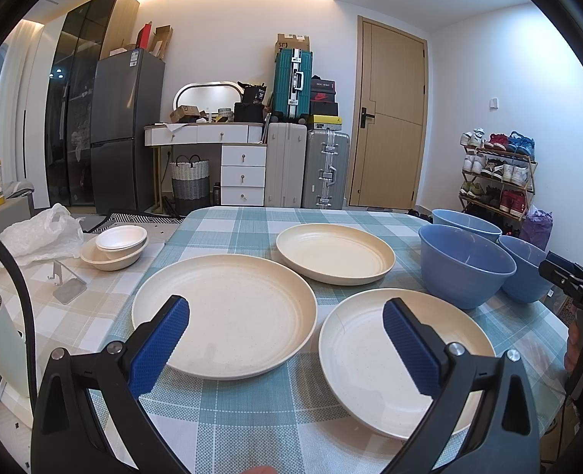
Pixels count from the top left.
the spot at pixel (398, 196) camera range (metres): 2.757
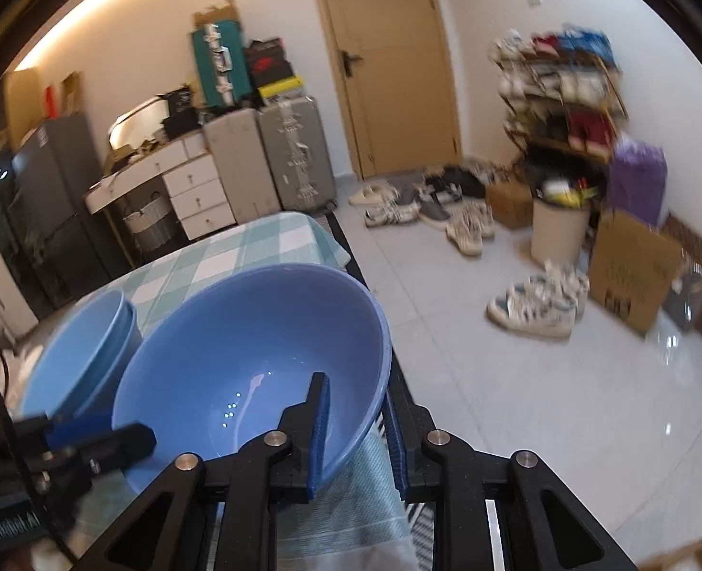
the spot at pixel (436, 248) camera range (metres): 1.327
